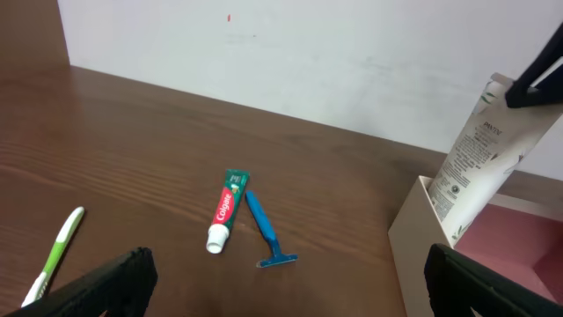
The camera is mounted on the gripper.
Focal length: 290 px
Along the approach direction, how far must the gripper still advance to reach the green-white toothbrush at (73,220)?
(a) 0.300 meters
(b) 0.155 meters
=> b
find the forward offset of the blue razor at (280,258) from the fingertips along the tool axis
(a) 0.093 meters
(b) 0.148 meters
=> b
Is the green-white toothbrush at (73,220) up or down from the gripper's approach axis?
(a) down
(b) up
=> a
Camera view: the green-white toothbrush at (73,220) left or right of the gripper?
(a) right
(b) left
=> b
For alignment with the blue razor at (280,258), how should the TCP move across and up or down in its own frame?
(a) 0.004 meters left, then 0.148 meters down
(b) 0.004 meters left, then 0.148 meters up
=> a
